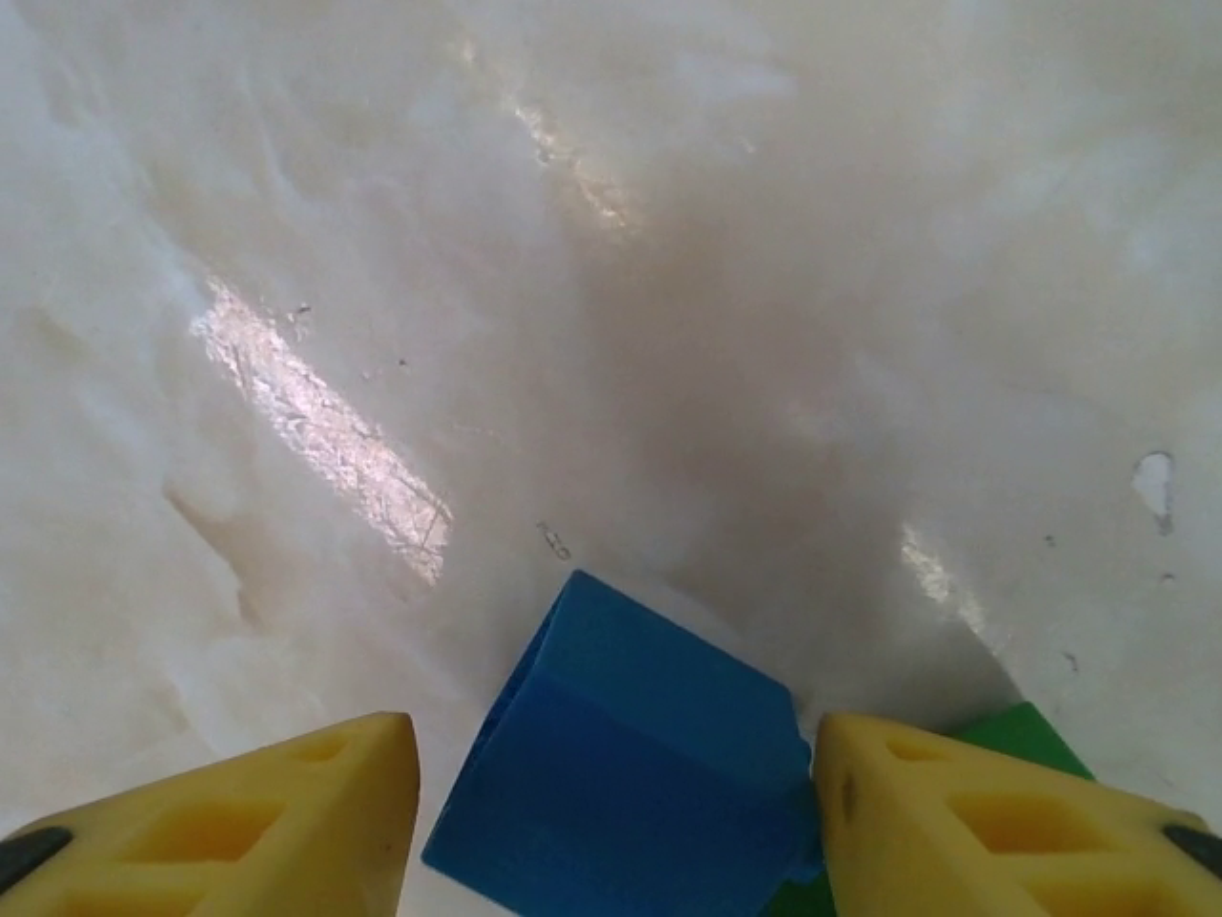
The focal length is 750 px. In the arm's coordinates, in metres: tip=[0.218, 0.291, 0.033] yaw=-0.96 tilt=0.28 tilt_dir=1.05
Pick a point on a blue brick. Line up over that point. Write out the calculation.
Blue brick: at (631, 776)
Where the gripper would land: (616, 750)
Gap right in the picture ≈ 0.002 m
Gap up in the picture ≈ 0.003 m
Picture right, in the arm's axes = (cos(yaw), sin(yaw)) = (cos(-0.96), sin(-0.96)) = (0.574, -0.819)
Picture up, in the arm's axes = (-sin(yaw), cos(yaw)) = (0.819, 0.574)
Move = gap right · picture right + gap up · picture up = 0.002 · (0.574, -0.819) + 0.003 · (0.819, 0.574) = (0.004, 0.000) m
Target = tip + move = (0.218, 0.291) + (0.004, 0.000) = (0.222, 0.291) m
Distance to move = √(0.004² + 0.000²) = 0.004 m
Lined up already (within 0.02 m)? 0.004 < 0.02, so yes
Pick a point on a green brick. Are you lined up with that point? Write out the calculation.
Green brick: at (1032, 738)
Where the gripper would land: (616, 750)
Gap right in the picture ≈ 0.056 m
Gap up in the picture ≈ -0.004 m
Picture right, in the arm's axes = (cos(yaw), sin(yaw)) = (cos(-0.96), sin(-0.96)) = (0.574, -0.819)
Picture up, in the arm's axes = (-sin(yaw), cos(yaw)) = (0.819, 0.574)
Move = gap right · picture right + gap up · picture up = 0.056 · (0.574, -0.819) + (-0.004) · (0.819, 0.574) = (0.029, -0.048) m
Target = tip + move = (0.218, 0.291) + (0.029, -0.048) = (0.247, 0.243) m
Distance to move = √(0.029² + (-0.048)²) = 0.056 m
Lined up (within 0.02 m)? 0.056 ≥ 0.02, so no
